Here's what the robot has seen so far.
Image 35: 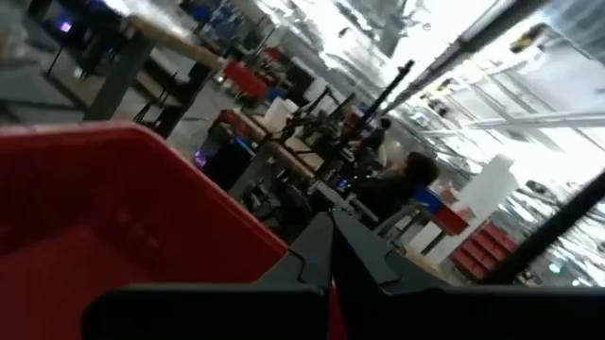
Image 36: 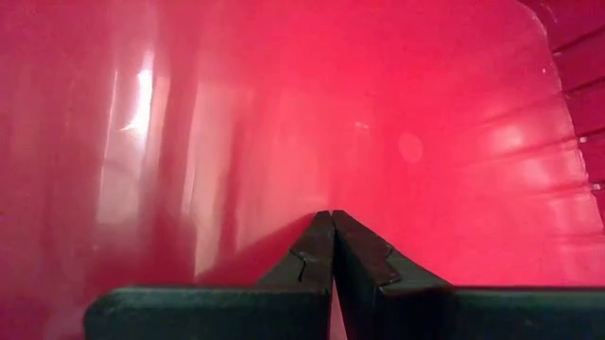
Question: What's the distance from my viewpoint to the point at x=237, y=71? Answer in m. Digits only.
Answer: 0.104

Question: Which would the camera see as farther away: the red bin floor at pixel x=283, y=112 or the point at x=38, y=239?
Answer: red bin floor at pixel x=283, y=112

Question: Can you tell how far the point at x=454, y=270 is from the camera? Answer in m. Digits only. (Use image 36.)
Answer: 0.125

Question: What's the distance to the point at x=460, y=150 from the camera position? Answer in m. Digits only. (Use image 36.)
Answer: 0.133

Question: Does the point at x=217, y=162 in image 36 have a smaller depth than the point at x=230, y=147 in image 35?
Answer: Yep

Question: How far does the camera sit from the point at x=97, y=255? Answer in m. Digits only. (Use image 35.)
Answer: 0.475

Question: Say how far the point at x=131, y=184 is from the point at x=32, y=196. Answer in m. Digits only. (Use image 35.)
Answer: 0.131

